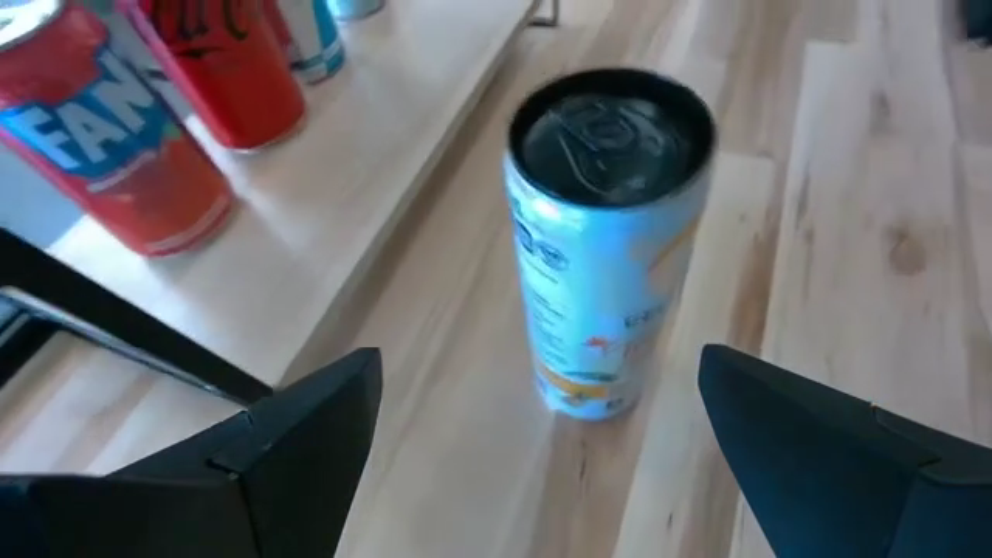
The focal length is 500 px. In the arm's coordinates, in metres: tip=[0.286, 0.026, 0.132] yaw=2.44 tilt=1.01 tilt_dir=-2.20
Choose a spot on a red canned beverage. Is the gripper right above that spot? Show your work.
Red canned beverage: at (211, 41)
Going straight down, the gripper lands at: (562, 523)
Gap right in the image ~ -0.166 m
Gap up in the image ~ 0.215 m
Image right, in the arm's axes = (cos(yaw), sin(yaw)) = (cos(2.44), sin(2.44)) = (-0.764, 0.645)
Image up, in the arm's axes = (-sin(yaw), cos(yaw)) = (-0.645, -0.764)
Move = gap right * image right + gap up * image up = -0.166 * (-0.764, 0.645) + 0.215 * (-0.645, -0.764) = (-0.012, -0.271) m
Target = tip + move = (0.286, 0.026) + (-0.012, -0.271) = (0.274, -0.245) m
Length of the move = sqrt((-0.012)**2 + (-0.271)**2) = 0.271 m
Lined up (within 0.02 m)? 0.271 >= 0.02, so no
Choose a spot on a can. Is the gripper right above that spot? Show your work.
Can: at (90, 126)
Going straight down, the gripper lands at: (562, 523)
Gap right in the image ~ -0.186 m
Gap up in the image ~ 0.132 m
Image right, in the arm's axes = (cos(yaw), sin(yaw)) = (cos(2.44), sin(2.44)) = (-0.764, 0.645)
Image up, in the arm's axes = (-sin(yaw), cos(yaw)) = (-0.645, -0.764)
Move = gap right * image right + gap up * image up = -0.186 * (-0.764, 0.645) + 0.132 * (-0.645, -0.764) = (0.057, -0.221) m
Target = tip + move = (0.286, 0.026) + (0.057, -0.221) = (0.343, -0.195) m
Length of the move = sqrt(0.057**2 + (-0.221)**2) = 0.228 m
Lined up (within 0.02 m)? 0.228 >= 0.02, so no
